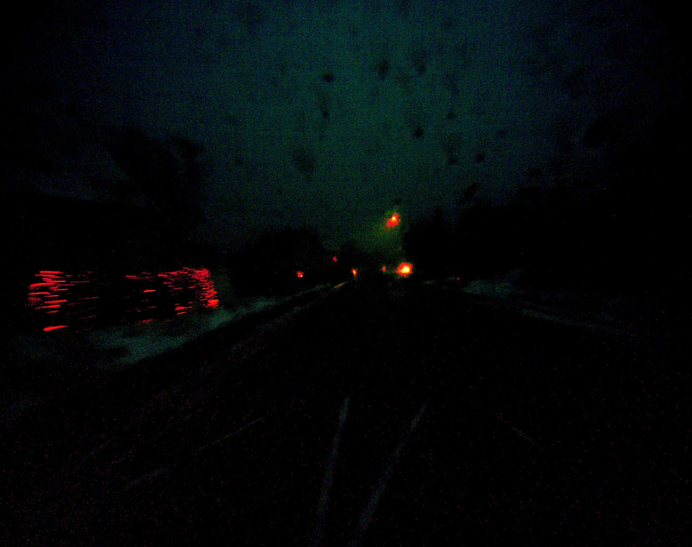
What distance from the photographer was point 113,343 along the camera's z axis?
5535 millimetres

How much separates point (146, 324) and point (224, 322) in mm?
2374

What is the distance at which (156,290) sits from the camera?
8177 mm

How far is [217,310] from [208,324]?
254 centimetres

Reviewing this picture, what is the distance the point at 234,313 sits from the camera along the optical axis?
374 inches

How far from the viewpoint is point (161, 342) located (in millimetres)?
5948

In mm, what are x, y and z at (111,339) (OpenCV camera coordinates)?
(-5569, 1495, 5746)

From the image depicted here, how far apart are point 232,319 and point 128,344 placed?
3.34m

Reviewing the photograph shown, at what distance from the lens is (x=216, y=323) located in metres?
8.13

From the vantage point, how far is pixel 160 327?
719cm

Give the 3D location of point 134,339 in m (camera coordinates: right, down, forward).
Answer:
(-4.97, 1.48, 5.69)

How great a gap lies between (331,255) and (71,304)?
57.1m

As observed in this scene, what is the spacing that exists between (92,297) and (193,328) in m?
2.49

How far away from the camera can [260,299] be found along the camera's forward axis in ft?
57.3

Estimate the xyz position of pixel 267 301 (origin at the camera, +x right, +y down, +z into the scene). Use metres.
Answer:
(-5.39, 1.69, 16.38)

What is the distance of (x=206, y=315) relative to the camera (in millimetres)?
8137

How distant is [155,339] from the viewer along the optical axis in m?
6.16

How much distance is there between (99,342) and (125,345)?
2.23 ft
